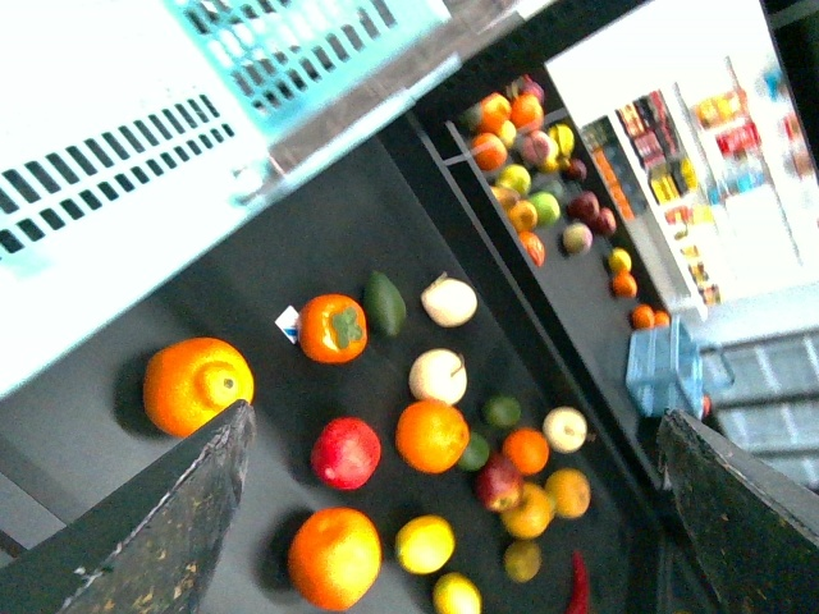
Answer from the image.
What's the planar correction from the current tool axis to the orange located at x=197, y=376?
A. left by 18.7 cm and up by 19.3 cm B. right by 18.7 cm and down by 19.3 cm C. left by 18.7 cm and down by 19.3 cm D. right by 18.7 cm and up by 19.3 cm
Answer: C
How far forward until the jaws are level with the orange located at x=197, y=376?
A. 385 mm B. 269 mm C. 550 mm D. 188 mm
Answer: B
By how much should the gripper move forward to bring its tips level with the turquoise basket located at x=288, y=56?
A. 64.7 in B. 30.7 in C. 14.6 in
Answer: C
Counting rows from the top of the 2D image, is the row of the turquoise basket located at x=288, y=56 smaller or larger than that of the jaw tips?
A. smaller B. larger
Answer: A
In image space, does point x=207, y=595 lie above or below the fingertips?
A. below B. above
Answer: A
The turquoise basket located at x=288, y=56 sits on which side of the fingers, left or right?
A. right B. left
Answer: B
